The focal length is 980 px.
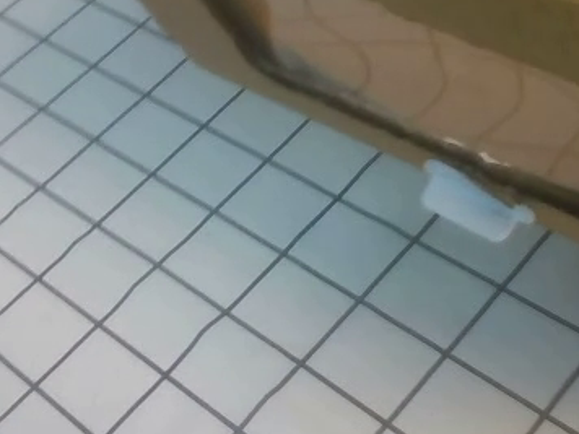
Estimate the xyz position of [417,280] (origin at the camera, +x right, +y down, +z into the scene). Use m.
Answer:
(0.056, 0.028, 0.430)

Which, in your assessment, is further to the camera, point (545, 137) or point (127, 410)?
point (127, 410)

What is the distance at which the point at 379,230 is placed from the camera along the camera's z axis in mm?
455

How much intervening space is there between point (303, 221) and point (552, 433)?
0.528 feet

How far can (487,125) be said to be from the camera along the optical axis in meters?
0.266

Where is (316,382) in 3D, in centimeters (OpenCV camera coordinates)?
(1.1, 7.0, 41.2)

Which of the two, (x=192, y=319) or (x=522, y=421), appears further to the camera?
(x=192, y=319)

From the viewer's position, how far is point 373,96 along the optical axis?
0.301m

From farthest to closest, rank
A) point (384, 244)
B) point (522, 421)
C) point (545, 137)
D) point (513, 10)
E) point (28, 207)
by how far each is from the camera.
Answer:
point (28, 207) > point (384, 244) > point (522, 421) > point (545, 137) > point (513, 10)

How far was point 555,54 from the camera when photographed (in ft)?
0.687

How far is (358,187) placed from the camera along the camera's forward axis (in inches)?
18.72

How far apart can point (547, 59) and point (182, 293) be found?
28.1cm

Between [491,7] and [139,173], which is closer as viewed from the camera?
[491,7]

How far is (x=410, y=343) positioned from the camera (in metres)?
0.411

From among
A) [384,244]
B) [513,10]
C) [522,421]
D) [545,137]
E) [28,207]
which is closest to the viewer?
[513,10]

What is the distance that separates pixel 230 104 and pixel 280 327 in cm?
15.3

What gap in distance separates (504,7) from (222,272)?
0.281 m

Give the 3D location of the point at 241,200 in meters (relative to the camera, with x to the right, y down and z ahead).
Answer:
(-0.024, -0.008, 0.492)

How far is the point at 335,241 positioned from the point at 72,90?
21.1cm

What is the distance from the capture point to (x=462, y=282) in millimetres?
423

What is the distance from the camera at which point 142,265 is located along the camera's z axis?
48.2 centimetres

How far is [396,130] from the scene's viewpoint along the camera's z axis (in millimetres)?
313

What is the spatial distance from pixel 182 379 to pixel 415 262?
4.55 inches
